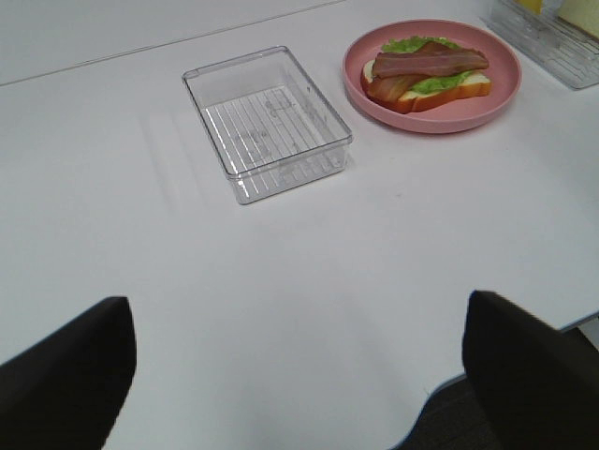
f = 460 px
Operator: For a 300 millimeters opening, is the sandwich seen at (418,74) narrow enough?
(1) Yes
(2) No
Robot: (1) Yes
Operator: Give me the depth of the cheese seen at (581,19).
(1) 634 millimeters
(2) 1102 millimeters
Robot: (1) 634 millimeters
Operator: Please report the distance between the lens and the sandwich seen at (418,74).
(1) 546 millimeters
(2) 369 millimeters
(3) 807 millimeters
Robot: (1) 546 millimeters
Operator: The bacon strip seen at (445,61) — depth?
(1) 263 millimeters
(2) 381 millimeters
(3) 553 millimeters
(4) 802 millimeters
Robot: (3) 553 millimeters
